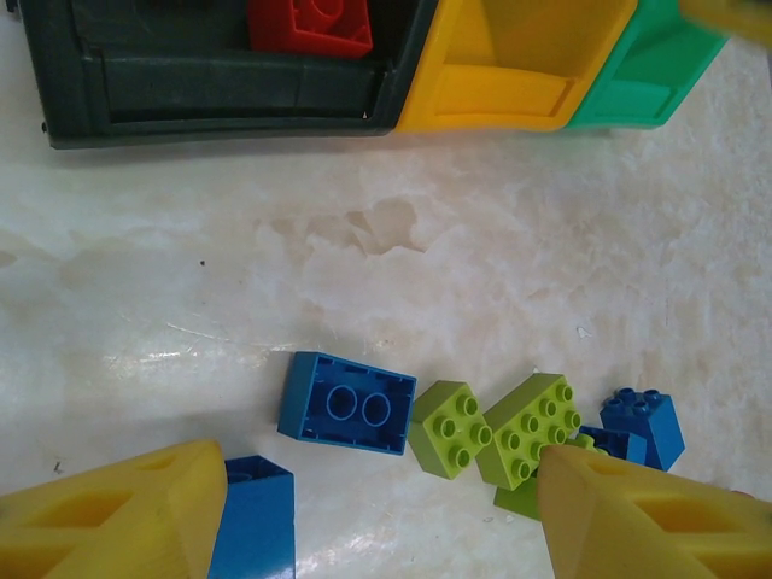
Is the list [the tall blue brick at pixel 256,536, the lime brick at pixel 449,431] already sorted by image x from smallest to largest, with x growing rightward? yes
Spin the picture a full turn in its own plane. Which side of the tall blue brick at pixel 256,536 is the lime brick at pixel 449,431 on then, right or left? right
